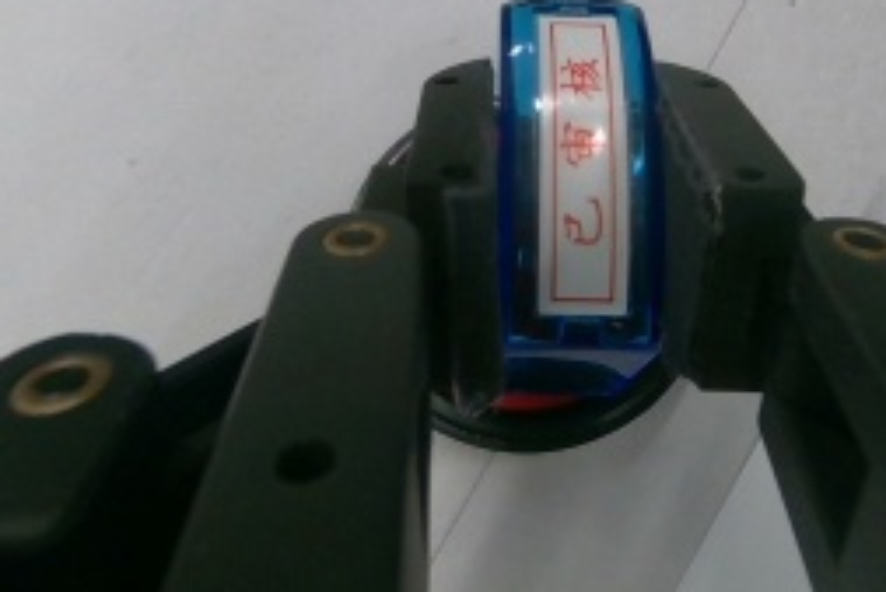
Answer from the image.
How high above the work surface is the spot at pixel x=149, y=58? Its height is 0mm.
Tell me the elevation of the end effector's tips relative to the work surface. The drop is 49mm.
